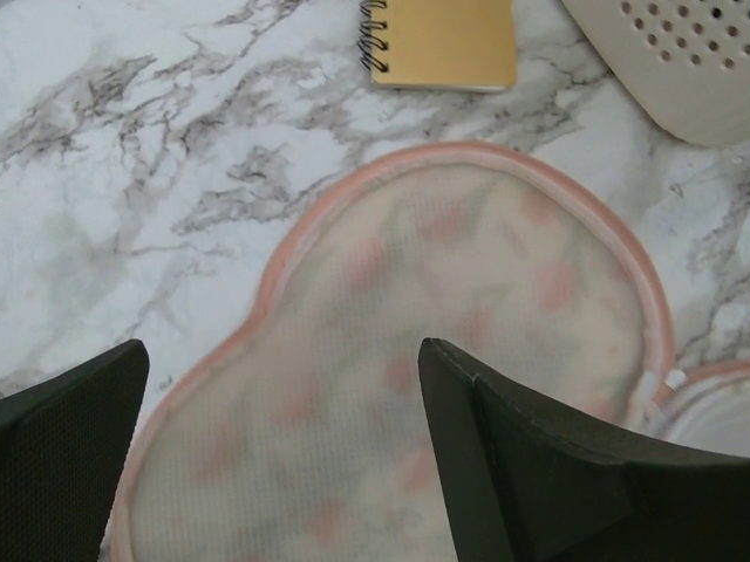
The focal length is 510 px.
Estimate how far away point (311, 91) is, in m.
0.280
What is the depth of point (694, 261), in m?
0.271
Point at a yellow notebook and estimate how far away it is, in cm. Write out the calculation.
Position in the image: (438, 43)
Edges: (359, 45), (515, 45)
Apparent size = 515 − 359 = 156 px
Actual size ≈ 8.7 cm
Distance = focal length × actual size ÷ apparent size = 510 × 8.7 ÷ 156 = 28.4 cm
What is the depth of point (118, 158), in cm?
27.0
